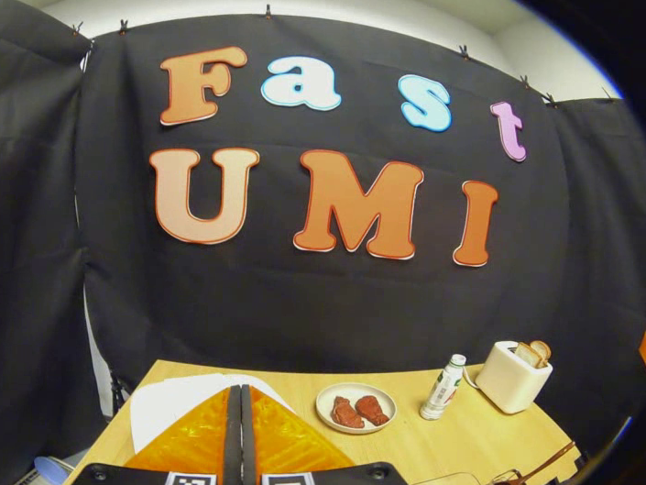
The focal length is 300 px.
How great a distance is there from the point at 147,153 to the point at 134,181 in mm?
113

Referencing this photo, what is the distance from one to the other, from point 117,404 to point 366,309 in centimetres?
113.2

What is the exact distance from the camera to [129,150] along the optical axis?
0.739m

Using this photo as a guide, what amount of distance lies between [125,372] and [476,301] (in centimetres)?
132.3

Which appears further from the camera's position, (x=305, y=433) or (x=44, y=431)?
(x=44, y=431)

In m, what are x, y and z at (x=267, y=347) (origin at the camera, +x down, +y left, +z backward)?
(0.376, 0.163, -0.850)

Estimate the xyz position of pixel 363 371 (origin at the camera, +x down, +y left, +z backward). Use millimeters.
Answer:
(479, -161, -893)

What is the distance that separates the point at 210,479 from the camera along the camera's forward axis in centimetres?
5.4

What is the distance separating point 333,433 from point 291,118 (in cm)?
91.8

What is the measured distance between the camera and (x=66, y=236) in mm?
639

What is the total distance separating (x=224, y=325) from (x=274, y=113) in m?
0.748

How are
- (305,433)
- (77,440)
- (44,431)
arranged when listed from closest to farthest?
1. (305,433)
2. (44,431)
3. (77,440)

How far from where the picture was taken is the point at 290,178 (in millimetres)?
794

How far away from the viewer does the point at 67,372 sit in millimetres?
577

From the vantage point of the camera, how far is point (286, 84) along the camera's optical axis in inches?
30.08

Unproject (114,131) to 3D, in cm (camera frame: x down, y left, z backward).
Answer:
(-43.9, 63.5, -70.5)

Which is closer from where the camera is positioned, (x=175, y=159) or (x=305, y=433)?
(x=305, y=433)

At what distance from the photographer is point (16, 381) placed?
0.342m

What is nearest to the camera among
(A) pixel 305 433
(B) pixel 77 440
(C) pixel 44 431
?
(A) pixel 305 433

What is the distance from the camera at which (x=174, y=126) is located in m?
0.736

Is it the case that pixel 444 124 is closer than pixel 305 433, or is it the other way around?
pixel 305 433

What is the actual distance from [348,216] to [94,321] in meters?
0.934

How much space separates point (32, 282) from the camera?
47.9 cm
